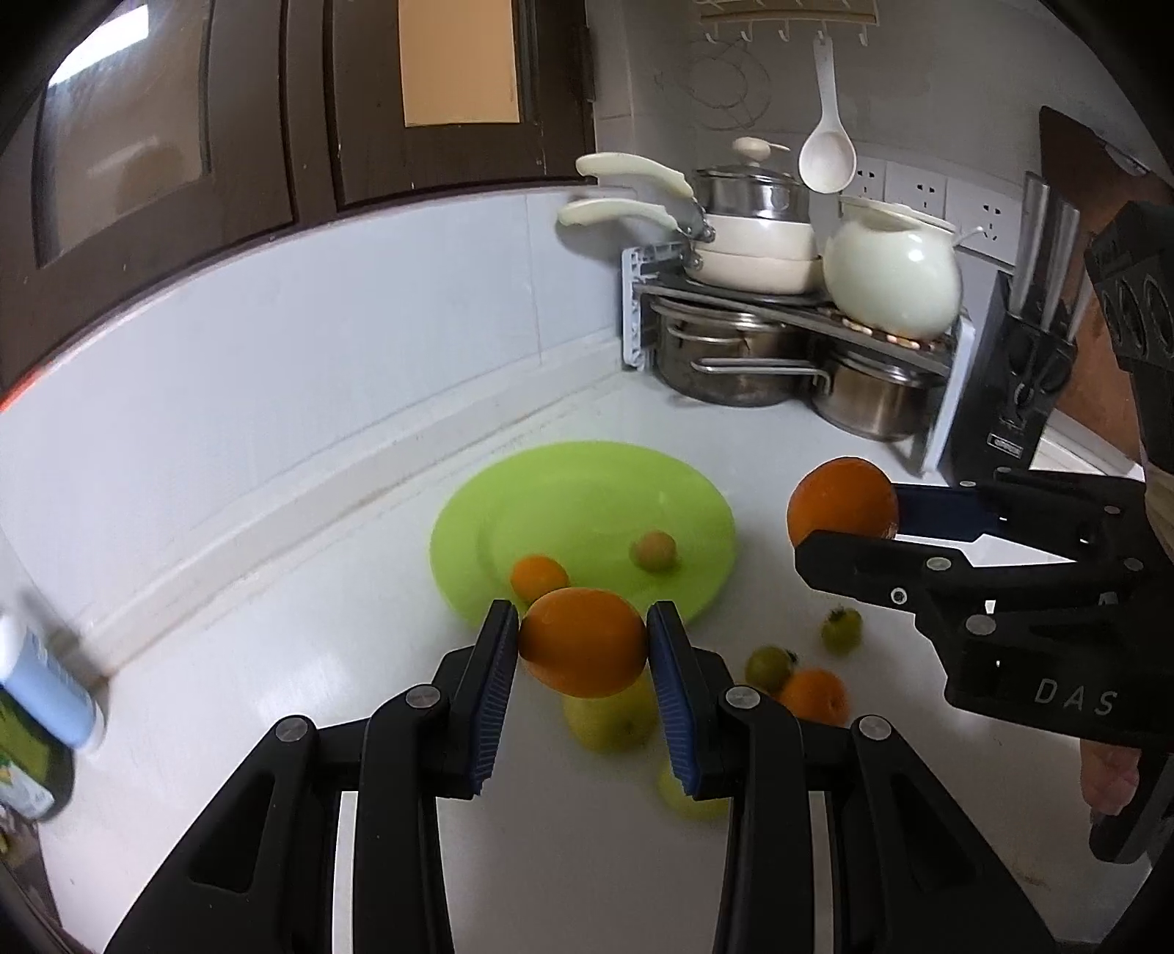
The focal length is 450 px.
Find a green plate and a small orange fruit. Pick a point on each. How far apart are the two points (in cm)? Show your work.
Green plate: pixel (662, 475), depth ~ 37.7 cm
Small orange fruit: pixel (538, 577), depth ~ 27.3 cm
Offset across the image ~ 11.6 cm
Depth offset = 37.7 - 27.3 = 10.4 cm
Straight-line distance = sqrt(offset across the image**2 + depth offset**2) = sqrt(11.6**2 + 10.4**2) = 15.6 cm
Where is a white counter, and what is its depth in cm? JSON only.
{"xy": [367, 589], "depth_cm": 31.1}
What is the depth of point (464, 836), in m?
0.173
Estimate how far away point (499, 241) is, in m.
0.398
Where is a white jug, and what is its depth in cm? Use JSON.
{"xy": [892, 275], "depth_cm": 30.1}
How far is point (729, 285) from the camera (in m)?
0.442
